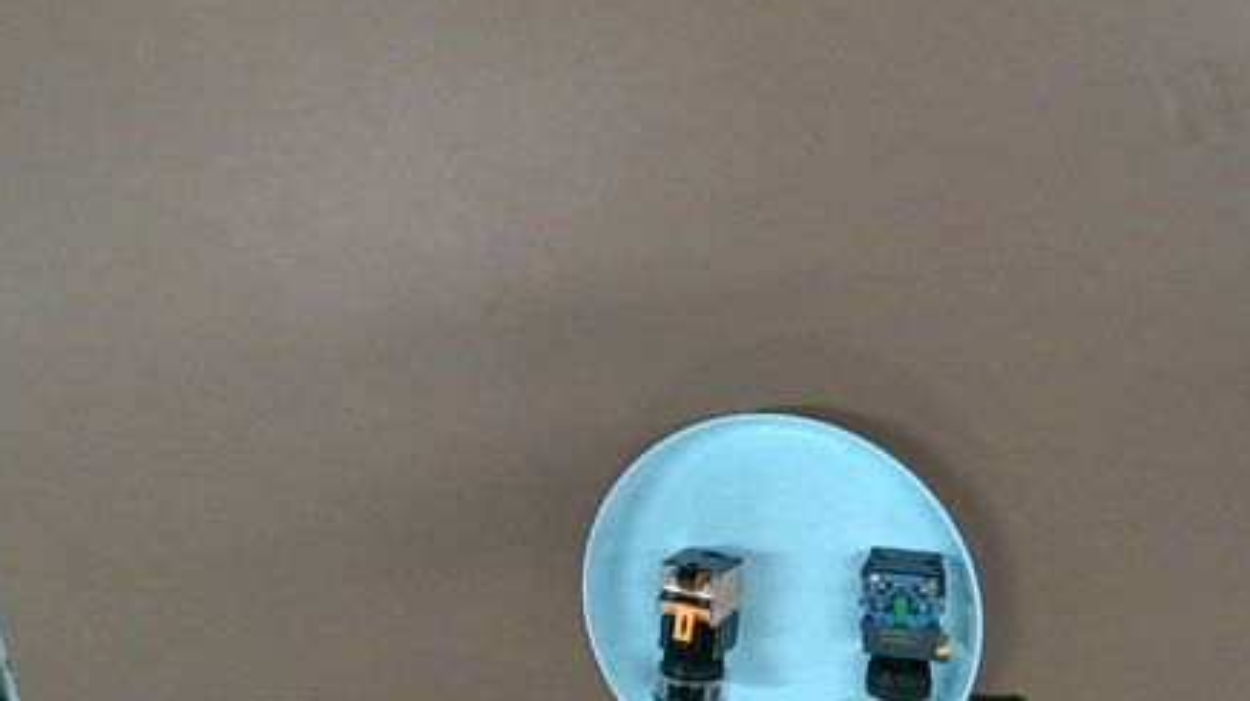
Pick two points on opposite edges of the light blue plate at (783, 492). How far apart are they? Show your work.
Actual span ≈ 18.2 cm
Opposite edges: (584, 606), (978, 606)
Span in pixels = 978 − 584 = 394 px
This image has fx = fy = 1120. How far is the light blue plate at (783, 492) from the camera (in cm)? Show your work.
Depth = focal length × actual span / span in pixels = 1120 × 18.2 / 394 = 51.7 cm
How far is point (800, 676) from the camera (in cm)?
51.8
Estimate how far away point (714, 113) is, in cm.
49.2
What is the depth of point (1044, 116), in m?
0.46
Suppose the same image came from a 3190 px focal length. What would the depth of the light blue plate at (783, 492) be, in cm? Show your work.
Depth = focal length × actual span / span in pixels = 3190 × 18.2 / 394 = 147.4 cm
